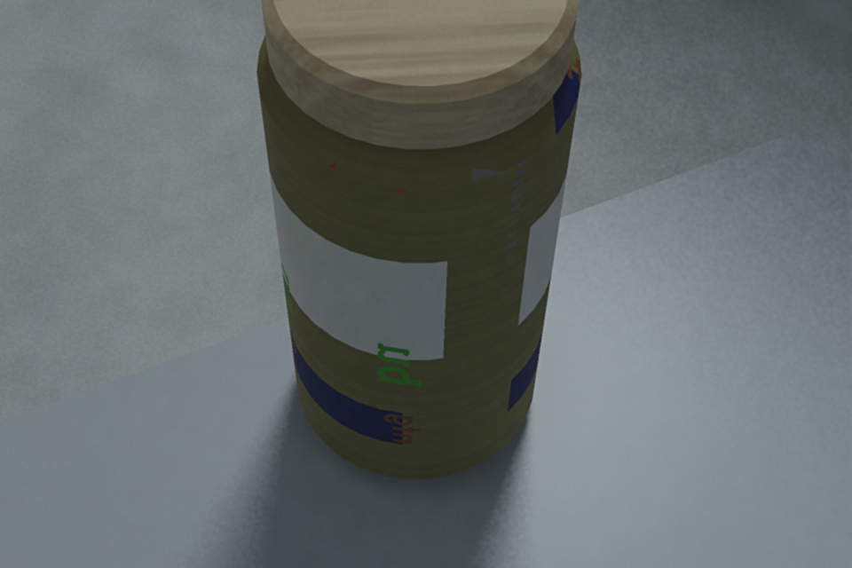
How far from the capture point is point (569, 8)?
8.75 inches

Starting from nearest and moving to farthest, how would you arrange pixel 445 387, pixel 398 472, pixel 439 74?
pixel 439 74, pixel 445 387, pixel 398 472

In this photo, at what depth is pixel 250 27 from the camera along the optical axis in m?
0.41

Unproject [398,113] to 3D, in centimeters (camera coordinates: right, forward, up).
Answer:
(-0.4, 21.3, 2.8)

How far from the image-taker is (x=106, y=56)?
1.325 ft

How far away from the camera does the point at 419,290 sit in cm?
24.8

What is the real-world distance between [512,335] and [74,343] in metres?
0.13

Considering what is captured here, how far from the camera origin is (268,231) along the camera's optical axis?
0.36 m

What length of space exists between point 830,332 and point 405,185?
167 mm

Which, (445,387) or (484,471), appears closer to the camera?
(445,387)

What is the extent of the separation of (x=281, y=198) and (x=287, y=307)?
0.148 feet

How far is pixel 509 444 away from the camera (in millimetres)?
323

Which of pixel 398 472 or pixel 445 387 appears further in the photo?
pixel 398 472

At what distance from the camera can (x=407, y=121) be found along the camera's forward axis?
0.702 ft

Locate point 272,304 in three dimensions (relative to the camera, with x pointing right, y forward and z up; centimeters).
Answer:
(-4.1, 34.9, -0.6)

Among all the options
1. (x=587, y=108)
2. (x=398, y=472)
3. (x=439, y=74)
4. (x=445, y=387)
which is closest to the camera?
(x=439, y=74)

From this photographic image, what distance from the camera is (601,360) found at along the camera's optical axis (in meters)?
0.34

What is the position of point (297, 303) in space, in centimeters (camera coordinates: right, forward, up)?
(-2.7, 27.6, -0.4)

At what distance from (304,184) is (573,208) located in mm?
149

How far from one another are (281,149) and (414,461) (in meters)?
0.10

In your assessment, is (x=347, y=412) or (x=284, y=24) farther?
(x=347, y=412)

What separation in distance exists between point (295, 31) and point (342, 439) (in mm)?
119

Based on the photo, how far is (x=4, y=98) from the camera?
1.288ft
